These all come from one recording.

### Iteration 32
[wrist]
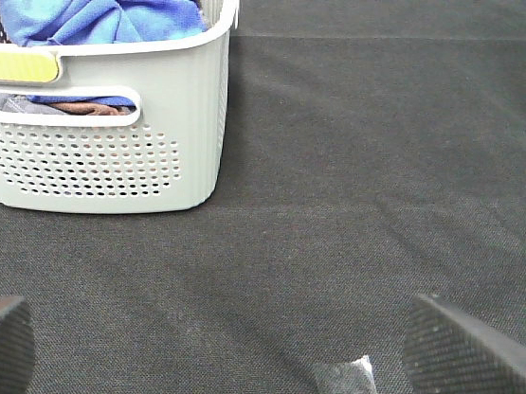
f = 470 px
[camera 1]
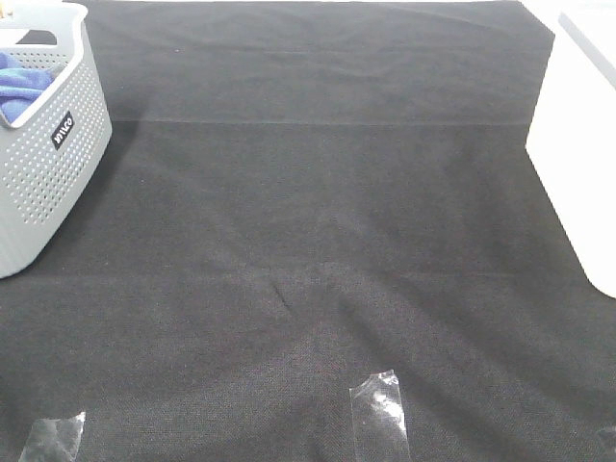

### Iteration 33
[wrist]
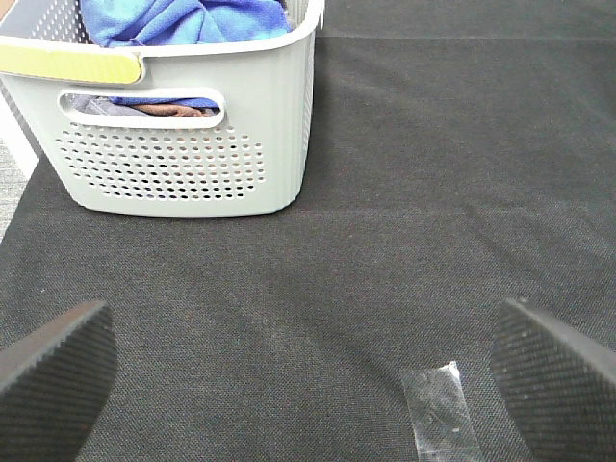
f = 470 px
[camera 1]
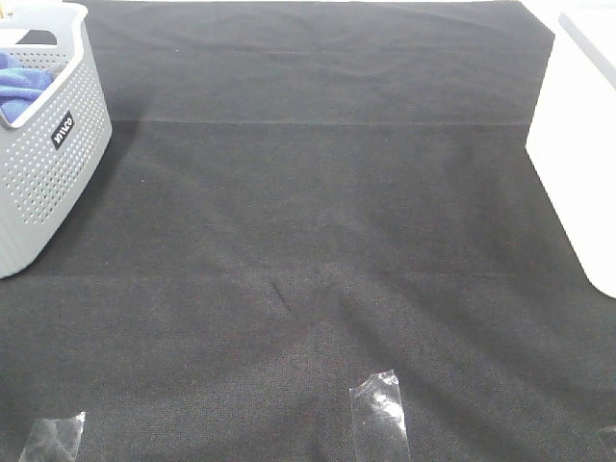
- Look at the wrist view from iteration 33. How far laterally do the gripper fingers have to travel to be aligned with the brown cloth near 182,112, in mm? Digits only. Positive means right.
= -92
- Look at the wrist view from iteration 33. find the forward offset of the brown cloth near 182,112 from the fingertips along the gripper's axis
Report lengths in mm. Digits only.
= 274
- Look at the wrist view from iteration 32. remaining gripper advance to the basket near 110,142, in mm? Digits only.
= 278
